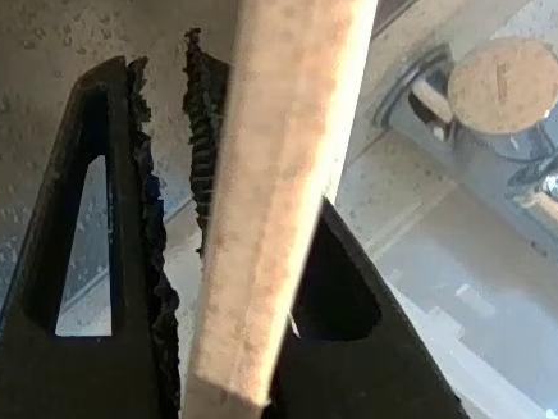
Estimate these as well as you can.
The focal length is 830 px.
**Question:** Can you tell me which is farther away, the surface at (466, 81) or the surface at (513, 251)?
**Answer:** the surface at (513, 251)

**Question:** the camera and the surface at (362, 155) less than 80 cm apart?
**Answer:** yes

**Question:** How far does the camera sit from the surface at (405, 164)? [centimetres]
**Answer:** 46.2 cm

